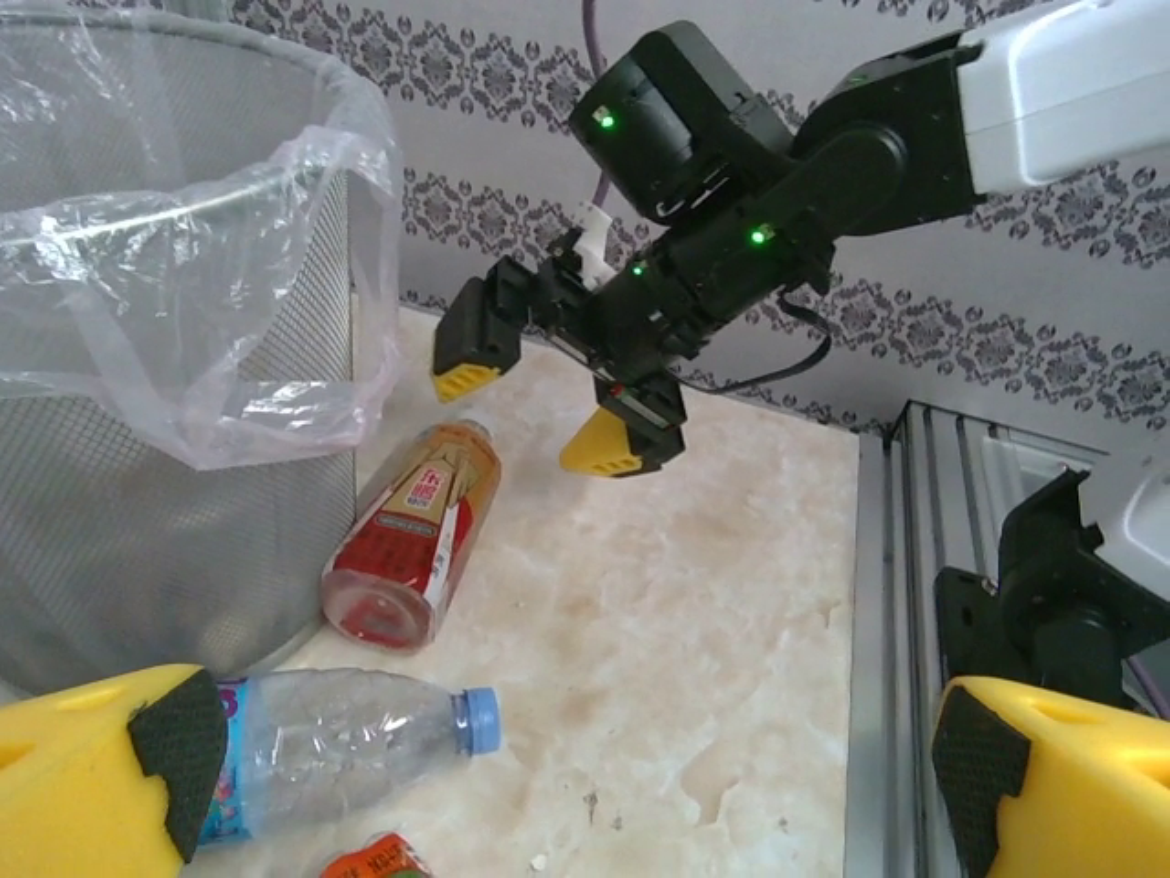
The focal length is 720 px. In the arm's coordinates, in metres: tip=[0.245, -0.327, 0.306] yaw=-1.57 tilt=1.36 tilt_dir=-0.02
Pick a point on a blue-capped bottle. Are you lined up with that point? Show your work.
Blue-capped bottle: at (348, 723)
Spot straight below the gripper: below the image
Error right in the image ~ -0.081 m
Error up in the image ~ 0.126 m
Image right, in the arm's axes = (cos(yaw), sin(yaw)) = (cos(-1.57), sin(-1.57)) = (0.001, -1.000)
Image up, in the arm's axes = (-sin(yaw), cos(yaw)) = (1.000, 0.001)
Move = error right * image right + error up * image up = -0.081 * (0.001, -1.000) + 0.126 * (1.000, 0.001) = (0.126, 0.081) m
Goal = tip + move = (0.245, -0.327) + (0.126, 0.081) = (0.371, -0.246) m
Length of the move = sqrt(0.126**2 + 0.081**2) = 0.150 m
Lined up (within 0.02 m)? 0.150 >= 0.02, so no
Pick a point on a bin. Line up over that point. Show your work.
Bin: at (165, 474)
Spot straight below the gripper: below the image
Error right in the image ~ -0.152 m
Error up in the image ~ 0.162 m
Image right, in the arm's axes = (cos(yaw), sin(yaw)) = (cos(-1.57), sin(-1.57)) = (0.001, -1.000)
Image up, in the arm's axes = (-sin(yaw), cos(yaw)) = (1.000, 0.001)
Move = error right * image right + error up * image up = -0.152 * (0.001, -1.000) + 0.162 * (1.000, 0.001) = (0.162, 0.152) m
Goal = tip + move = (0.245, -0.327) + (0.162, 0.152) = (0.407, -0.175) m
Length of the move = sqrt(0.162**2 + 0.152**2) = 0.222 m
Already lined up (within 0.02 m)? 0.222 >= 0.02, so no
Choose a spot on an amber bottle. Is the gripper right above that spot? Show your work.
Amber bottle: at (414, 529)
Spot straight below the gripper: below the image
Error right in the image ~ -0.070 m
Error up in the image ~ 0.237 m
Image right, in the arm's axes = (cos(yaw), sin(yaw)) = (cos(-1.57), sin(-1.57)) = (0.001, -1.000)
Image up, in the arm's axes = (-sin(yaw), cos(yaw)) = (1.000, 0.001)
Move = error right * image right + error up * image up = -0.070 * (0.001, -1.000) + 0.237 * (1.000, 0.001) = (0.237, 0.070) m
Goal = tip + move = (0.245, -0.327) + (0.237, 0.070) = (0.482, -0.257) m
Length of the move = sqrt(0.237**2 + 0.070**2) = 0.247 m
Lined up (within 0.02 m)? 0.247 >= 0.02, so no
